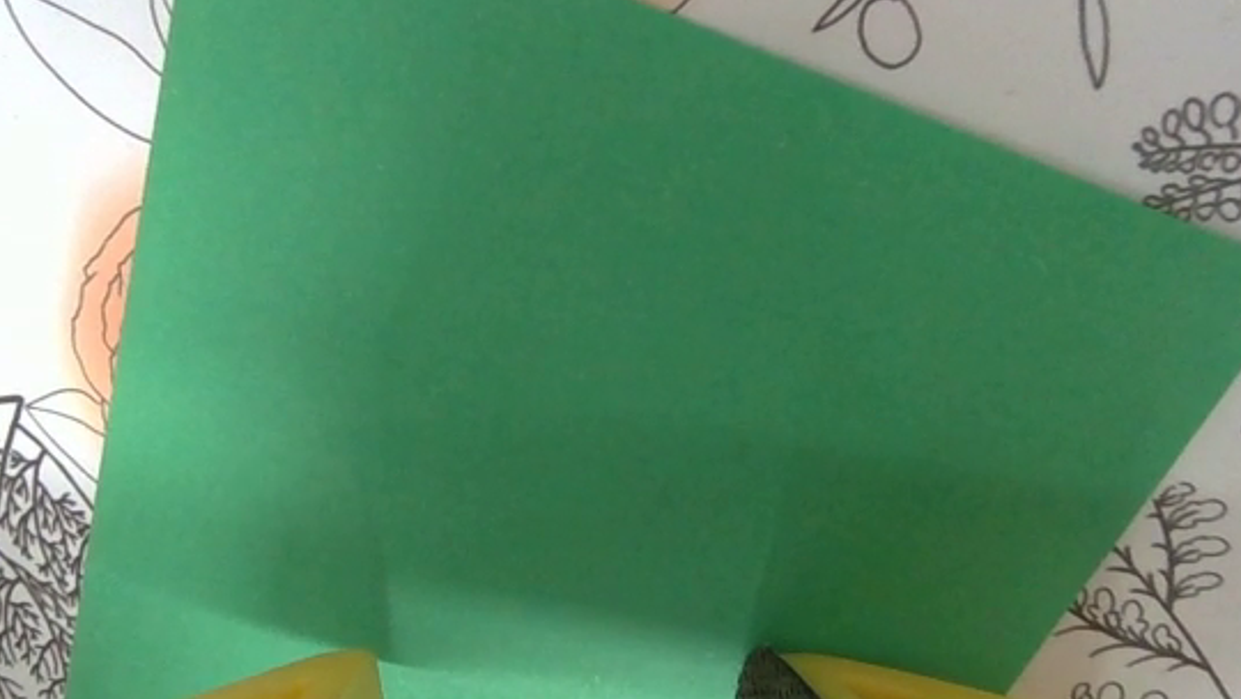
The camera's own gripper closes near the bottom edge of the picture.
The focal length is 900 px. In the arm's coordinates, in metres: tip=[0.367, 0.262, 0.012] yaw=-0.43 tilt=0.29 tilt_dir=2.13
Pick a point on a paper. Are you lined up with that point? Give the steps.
Paper: at (630, 323)
Going straight down, the gripper lands at: (585, 675)
Gap right in the image ≈ 0.005 m
Gap up in the image ≈ 0.040 m
Image right, in the arm's axes = (cos(yaw), sin(yaw)) = (cos(-0.43), sin(-0.43)) = (0.909, -0.417)
Image up, in the arm's axes = (-sin(yaw), cos(yaw)) = (0.417, 0.909)
Move = gap right · image right + gap up · image up = 0.005 · (0.909, -0.417) + 0.040 · (0.417, 0.909) = (0.021, 0.034) m
Goal = tip + move = (0.367, 0.262) + (0.021, 0.034) = (0.388, 0.296) m
Length of the move = √(0.021² + 0.034²) = 0.040 m
Lined up (within 0.02 m)? 0.040 ≥ 0.02, so no
